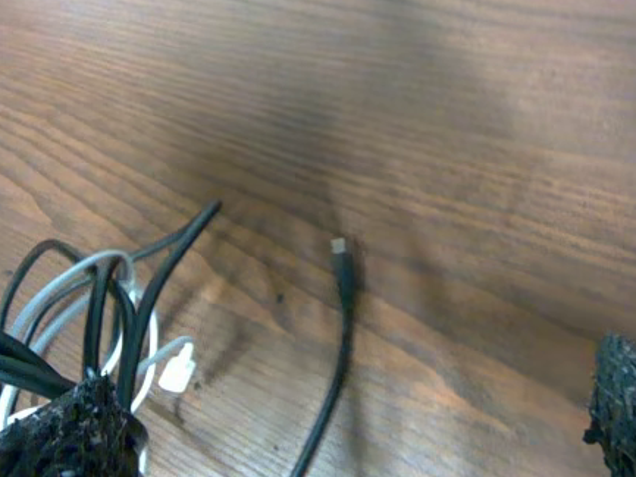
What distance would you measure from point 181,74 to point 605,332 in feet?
0.958

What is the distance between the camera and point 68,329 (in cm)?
27.0

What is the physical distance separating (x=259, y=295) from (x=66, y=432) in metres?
0.157

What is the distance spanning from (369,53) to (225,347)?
184 mm

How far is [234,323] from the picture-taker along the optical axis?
23.8cm

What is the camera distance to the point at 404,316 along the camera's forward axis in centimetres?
21.1

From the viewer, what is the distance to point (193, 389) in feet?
0.759

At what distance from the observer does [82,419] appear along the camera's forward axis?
0.290ft

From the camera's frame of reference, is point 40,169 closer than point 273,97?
No

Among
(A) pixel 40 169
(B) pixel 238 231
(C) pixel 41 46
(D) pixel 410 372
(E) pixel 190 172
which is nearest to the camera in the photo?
(D) pixel 410 372

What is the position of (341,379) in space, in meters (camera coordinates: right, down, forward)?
(0.011, 0.062, 0.209)

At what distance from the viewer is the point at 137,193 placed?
295mm

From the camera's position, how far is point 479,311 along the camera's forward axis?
0.201m

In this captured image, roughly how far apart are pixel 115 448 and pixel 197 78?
268 mm

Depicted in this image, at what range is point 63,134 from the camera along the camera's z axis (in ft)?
1.116

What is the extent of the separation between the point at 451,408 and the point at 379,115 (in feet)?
0.505

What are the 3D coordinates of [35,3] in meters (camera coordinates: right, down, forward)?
(-0.248, -0.208, 0.427)

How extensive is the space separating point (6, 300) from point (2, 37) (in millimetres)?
264

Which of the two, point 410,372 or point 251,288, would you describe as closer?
point 410,372

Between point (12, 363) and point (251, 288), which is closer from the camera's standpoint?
point (12, 363)

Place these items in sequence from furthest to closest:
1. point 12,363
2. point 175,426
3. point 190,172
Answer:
1. point 190,172
2. point 175,426
3. point 12,363

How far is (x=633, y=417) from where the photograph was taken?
0.244 feet

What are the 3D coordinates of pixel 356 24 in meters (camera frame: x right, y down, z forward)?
(0.024, -0.132, 0.292)
